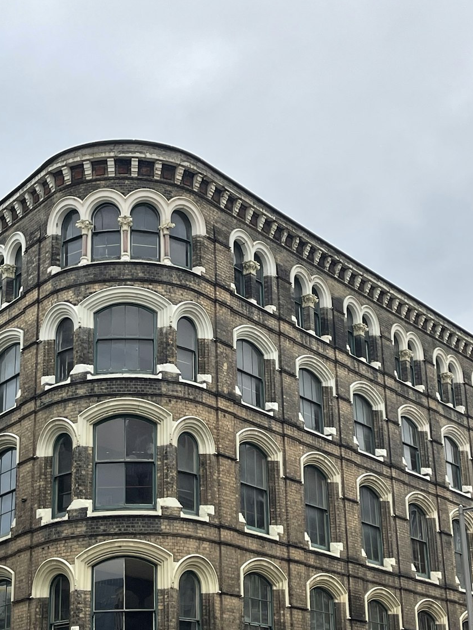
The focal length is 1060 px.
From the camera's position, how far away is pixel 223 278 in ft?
111

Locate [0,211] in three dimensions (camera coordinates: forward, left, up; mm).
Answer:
(35878, 7969, 3479)

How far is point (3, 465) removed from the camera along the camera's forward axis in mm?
32583

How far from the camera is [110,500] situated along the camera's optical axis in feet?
95.3

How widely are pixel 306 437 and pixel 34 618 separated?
10825 mm

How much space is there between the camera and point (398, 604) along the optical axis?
36.2 meters

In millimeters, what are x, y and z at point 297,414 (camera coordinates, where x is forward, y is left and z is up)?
(34942, -2002, -3275)

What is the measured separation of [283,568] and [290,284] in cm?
1009

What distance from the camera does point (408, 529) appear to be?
126 feet

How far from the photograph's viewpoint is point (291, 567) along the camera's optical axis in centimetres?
3218

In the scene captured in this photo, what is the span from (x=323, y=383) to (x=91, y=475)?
35.1 ft

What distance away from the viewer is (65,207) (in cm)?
3327

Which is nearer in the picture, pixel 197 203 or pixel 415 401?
pixel 197 203

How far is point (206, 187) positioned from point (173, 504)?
10.7 metres

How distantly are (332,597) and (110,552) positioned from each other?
901 centimetres

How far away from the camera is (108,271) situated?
3159cm

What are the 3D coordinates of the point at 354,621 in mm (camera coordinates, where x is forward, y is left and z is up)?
(34012, -3811, -9884)

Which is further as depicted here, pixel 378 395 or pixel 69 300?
pixel 378 395

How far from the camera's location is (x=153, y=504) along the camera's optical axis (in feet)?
95.3

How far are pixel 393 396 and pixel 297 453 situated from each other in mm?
7377
